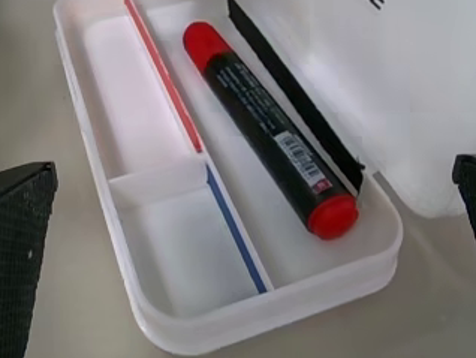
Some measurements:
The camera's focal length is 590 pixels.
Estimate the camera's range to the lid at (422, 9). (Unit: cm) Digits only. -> 15.7
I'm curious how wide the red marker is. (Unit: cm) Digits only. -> 1.5
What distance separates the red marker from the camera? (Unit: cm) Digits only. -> 17.5
